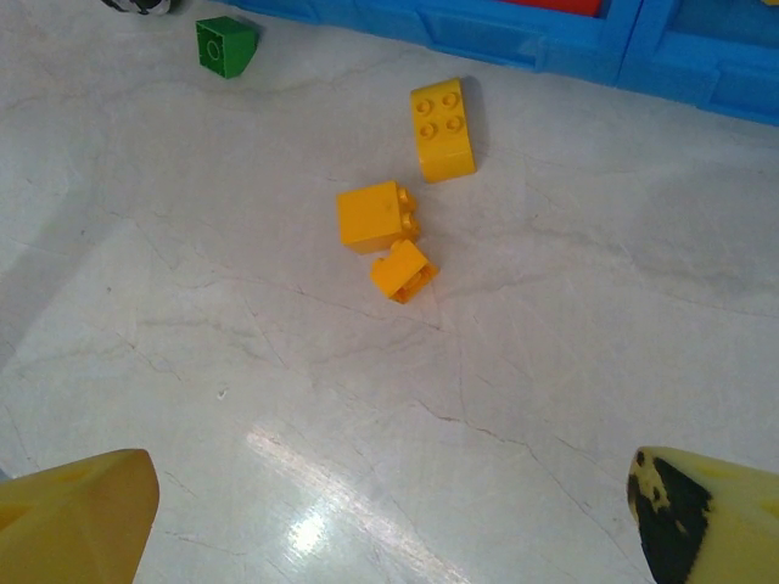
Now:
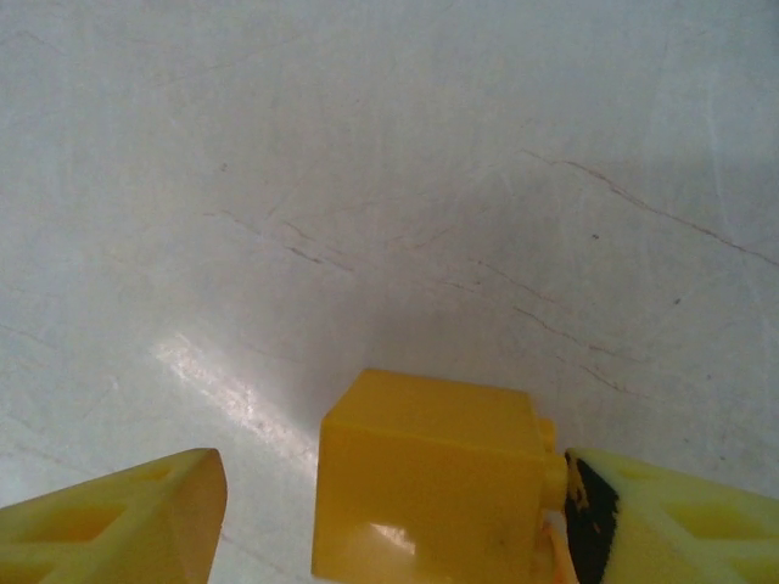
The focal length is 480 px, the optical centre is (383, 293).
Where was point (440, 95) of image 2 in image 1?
[371, 122]
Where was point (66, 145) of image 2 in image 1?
[249, 160]
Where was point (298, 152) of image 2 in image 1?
[328, 147]
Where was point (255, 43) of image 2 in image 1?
[313, 118]
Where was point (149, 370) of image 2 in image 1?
[275, 232]
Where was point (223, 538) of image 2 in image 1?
[302, 294]
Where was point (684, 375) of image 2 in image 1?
[455, 191]
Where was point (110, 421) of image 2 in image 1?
[259, 256]
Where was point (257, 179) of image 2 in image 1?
[315, 158]
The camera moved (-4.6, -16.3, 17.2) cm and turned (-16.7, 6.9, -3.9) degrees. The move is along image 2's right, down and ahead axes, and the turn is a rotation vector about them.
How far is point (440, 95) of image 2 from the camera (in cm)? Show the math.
Same point in image 1: (371, 122)
Lens distortion: small
Corrected for the turn = (371, 122) rotated by (16.7, -6.9, 3.9) degrees = (324, -65)
Disparity in y = -65 - 95 = -160 px
Pixels from centre = -65 - 293 = -358 px
Depth = (focal length · move down - pixels from centre · move ahead) / disparity = (480 · (-16.3) - (-358) · 17.2) / (-160) = (-7824 - (-6157.6)) / (-160) = -1666.4 / (-160) = 10.4 cm
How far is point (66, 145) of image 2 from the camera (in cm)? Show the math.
Same point in image 1: (249, 160)
Lens distortion: small
Corrected for the turn = (249, 160) rotated by (16.7, -6.9, 3.9) degrees = (176, -33)
Disparity in y = -33 - 145 = -178 px
Pixels from centre = -33 - 293 = -326 px
Depth = (focal length · move down - pixels from centre · move ahead) / disparity = (480 · (-16.3) - (-326) · 17.2) / (-178) = (-7824 - (-5607.2)) / (-178) = -2216.8 / (-178) = 12.5 cm
